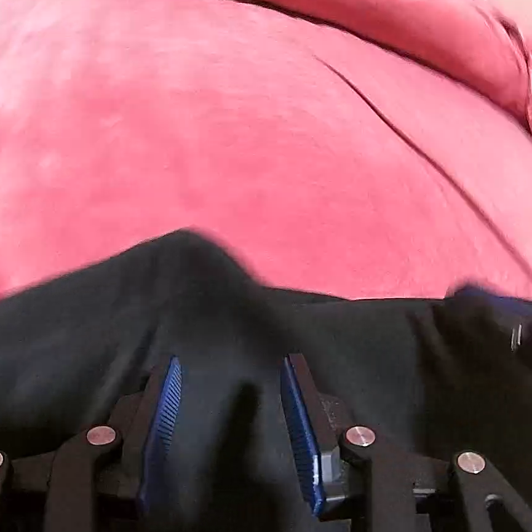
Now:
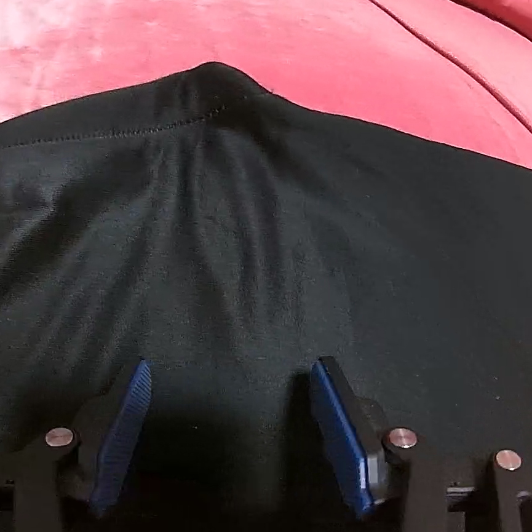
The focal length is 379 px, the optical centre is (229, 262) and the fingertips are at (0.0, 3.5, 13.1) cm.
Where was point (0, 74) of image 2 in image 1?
out of view
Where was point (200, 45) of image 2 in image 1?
[167, 162]
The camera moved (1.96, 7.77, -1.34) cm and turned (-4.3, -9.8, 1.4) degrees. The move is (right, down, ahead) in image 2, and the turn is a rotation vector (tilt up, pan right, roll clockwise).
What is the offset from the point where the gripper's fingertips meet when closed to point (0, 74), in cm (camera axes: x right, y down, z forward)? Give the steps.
Same point in image 1: out of view, so can't triangulate
Depth by eye ≈ 22.1 cm
Right of the camera ≈ -17.2 cm
Down from the camera ≈ -14.2 cm
Offset = (right, down, depth) - fingertips = (-17.2, -14.2, 22.1) - (0.0, 3.5, 13.1) = (-17.2, -17.7, 9.0) cm
If I closed now, would that point be between the fingertips? no
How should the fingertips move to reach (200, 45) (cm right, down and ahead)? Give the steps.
Same point in image 1: (167, 162)
Lens distortion: too large to triangulate
Depth by eye ≈ 24.6 cm
Right of the camera ≈ -2.1 cm
Down from the camera ≈ -16.1 cm
Offset = (right, down, depth) - fingertips = (-2.1, -16.1, 24.6) - (0.0, 3.5, 13.1) = (-2.1, -19.6, 11.5) cm
If I closed now, would that point be between the fingertips? no
